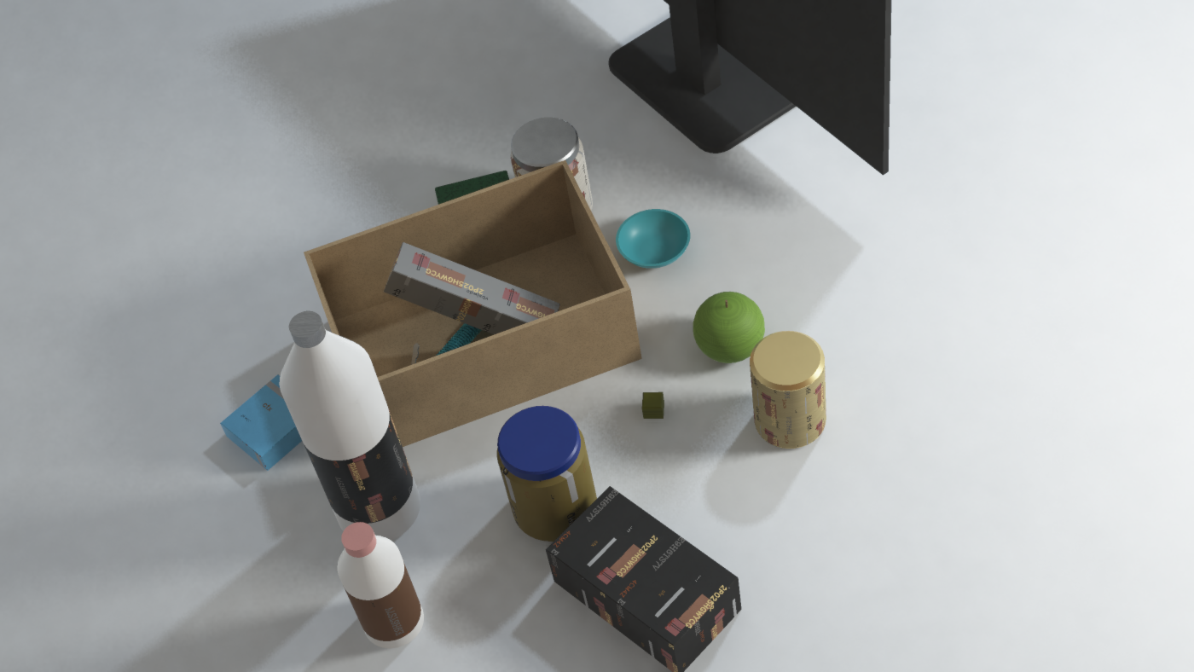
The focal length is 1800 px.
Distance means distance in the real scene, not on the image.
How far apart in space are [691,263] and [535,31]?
43.7 cm

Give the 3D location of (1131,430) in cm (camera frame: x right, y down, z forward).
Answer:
(53.8, 9.5, 180.7)

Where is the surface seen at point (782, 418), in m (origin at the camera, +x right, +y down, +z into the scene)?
(0.185, 0.082, 1.795)

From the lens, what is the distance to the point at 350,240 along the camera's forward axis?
1.93 meters

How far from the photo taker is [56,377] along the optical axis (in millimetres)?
2011

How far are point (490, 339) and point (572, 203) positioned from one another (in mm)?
238

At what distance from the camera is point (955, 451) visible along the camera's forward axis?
1.82 m

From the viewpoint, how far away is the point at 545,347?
6.099 feet

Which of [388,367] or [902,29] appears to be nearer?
[388,367]

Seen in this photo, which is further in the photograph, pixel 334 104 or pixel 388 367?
pixel 334 104

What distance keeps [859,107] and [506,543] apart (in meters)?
0.59

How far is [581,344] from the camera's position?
6.158 feet

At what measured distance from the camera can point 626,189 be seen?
208.3cm

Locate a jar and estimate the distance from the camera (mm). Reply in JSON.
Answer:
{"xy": [545, 471], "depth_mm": 1708}

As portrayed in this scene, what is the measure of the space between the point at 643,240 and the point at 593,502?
390mm

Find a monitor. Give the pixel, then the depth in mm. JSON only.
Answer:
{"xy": [767, 70], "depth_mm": 2038}

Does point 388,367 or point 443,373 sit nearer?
point 443,373

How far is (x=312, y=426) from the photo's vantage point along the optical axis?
1666 mm

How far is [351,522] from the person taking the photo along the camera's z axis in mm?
1801
